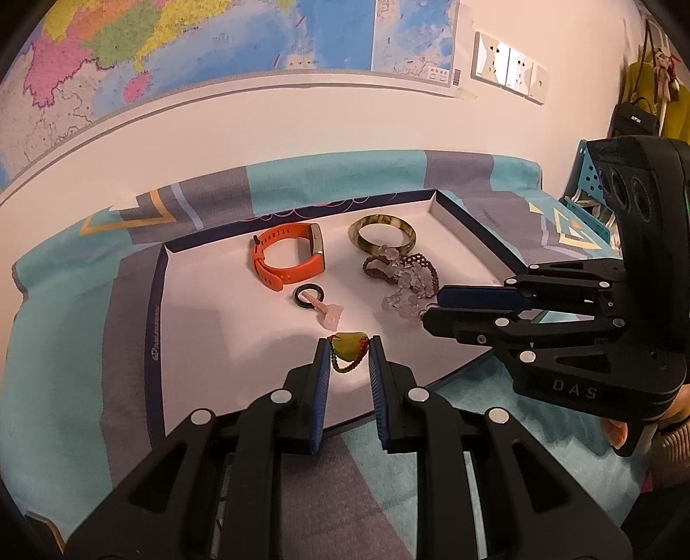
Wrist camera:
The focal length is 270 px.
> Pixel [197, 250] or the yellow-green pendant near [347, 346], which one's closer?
The yellow-green pendant near [347, 346].
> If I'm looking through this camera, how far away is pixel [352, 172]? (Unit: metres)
0.323 metres.
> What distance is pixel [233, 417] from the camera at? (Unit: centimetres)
7.1 centimetres.
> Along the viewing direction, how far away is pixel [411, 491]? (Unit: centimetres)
10.8 centimetres.
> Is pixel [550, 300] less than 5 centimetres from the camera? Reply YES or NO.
NO.
